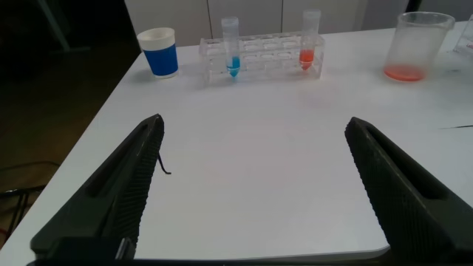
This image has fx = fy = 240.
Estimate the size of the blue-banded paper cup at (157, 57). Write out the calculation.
Physical size ≈ 10.7 cm
Endpoints: (154, 28), (160, 77)
Size in pixels = √((160 - 154)² + (77 - 28)²) = 49 px
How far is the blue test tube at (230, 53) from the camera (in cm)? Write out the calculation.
Physical size ≈ 10.9 cm
Endpoints: (229, 17), (232, 76)
Size in pixels = √((232 - 229)² + (76 - 17)²) = 59 px
Distance = focal length × physical size / size in pixels = 240 × 10.9 / 59 = 44.3 cm
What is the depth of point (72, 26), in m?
3.170
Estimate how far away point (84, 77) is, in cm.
243.8
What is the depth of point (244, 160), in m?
0.332
